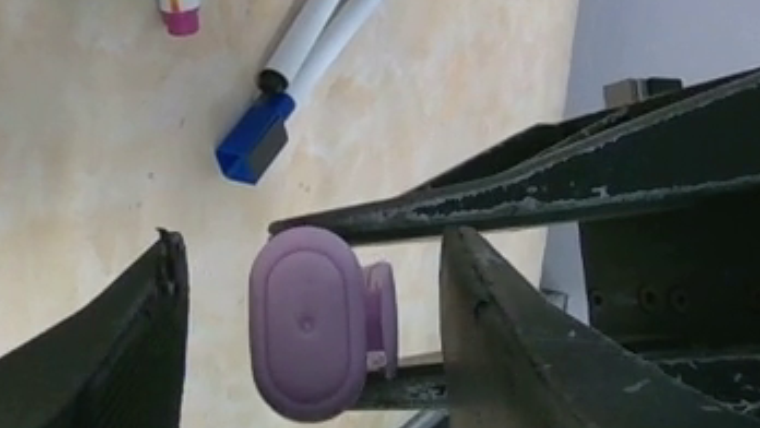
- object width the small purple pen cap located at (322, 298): 1.8 centimeters
